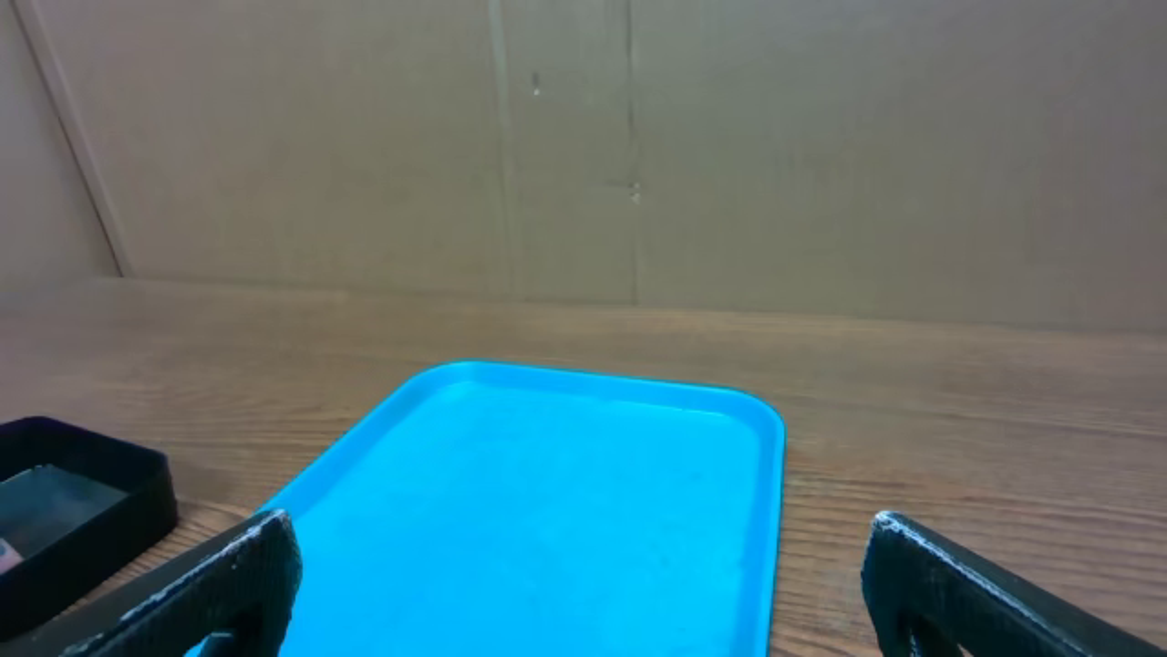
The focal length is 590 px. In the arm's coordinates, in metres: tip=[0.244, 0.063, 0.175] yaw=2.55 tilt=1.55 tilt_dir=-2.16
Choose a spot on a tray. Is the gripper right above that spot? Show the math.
Tray: pixel (549, 477)
Spot straight below the gripper: below the picture
Gap right in the picture ≈ -0.035 m
Gap up in the picture ≈ 0.238 m
Picture right, in the arm's axes = (cos(yaw), sin(yaw)) = (cos(2.55), sin(2.55)) = (-0.830, 0.558)
Picture up, in the arm's axes = (-sin(yaw), cos(yaw)) = (-0.558, -0.830)
Move = gap right * picture right + gap up * picture up = -0.035 * (-0.830, 0.558) + 0.238 * (-0.558, -0.830) = (-0.104, -0.217) m
New position = tip + move = (0.244, 0.063) + (-0.104, -0.217) = (0.140, -0.154) m
Distance to move = sqrt((-0.104)^2 + (-0.217)^2) = 0.241 m
Lined up (within 0.02 m)? 0.241 >= 0.02, so no
